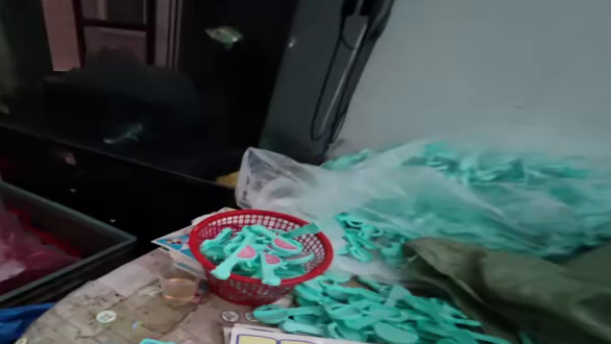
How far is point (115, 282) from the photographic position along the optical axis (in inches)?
15.96

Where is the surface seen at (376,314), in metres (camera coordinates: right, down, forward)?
(0.100, 0.250, 0.441)

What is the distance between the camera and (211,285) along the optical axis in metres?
0.44

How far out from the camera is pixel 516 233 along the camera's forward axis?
77.5 centimetres

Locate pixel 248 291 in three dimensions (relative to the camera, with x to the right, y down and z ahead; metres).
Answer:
(-0.065, 0.204, 0.402)

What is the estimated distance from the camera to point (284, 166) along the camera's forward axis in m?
0.68

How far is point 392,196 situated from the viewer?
70.9 centimetres

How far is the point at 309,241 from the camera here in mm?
481

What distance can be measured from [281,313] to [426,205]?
485 mm

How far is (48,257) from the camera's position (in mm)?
745

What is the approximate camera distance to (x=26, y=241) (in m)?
0.76

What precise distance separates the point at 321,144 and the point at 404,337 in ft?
2.78

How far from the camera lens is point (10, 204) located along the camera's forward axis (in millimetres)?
1009

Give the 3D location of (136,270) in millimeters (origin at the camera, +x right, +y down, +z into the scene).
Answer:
(-259, 198, 449)
